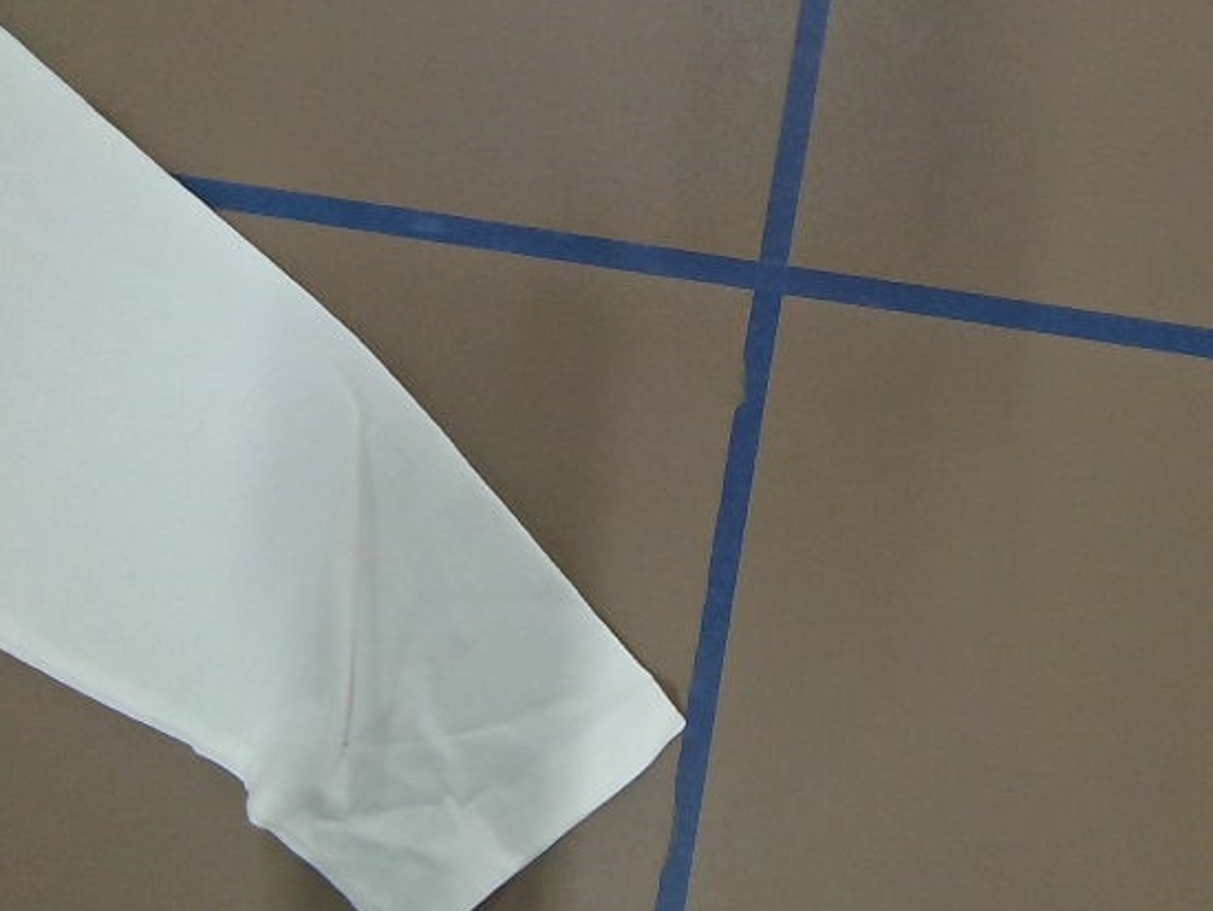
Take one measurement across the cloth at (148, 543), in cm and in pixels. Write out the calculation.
Actual size: about 15.8 cm
Opposite edges: (41, 667), (339, 324)
Size in pixels = sqrt((339 - 41)^2 + (667 - 324)^2) = 454 px
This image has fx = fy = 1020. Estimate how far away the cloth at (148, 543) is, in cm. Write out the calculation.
Depth = focal length * actual size / size in pixels = 1020 * 15.8 / 454 = 35.5 cm
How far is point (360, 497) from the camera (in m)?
0.350
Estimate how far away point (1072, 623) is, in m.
0.344
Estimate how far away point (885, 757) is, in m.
0.345
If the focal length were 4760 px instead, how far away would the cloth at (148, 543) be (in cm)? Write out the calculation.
Depth = focal length * actual size / size in pixels = 4760 * 15.8 / 454 = 165.7 cm
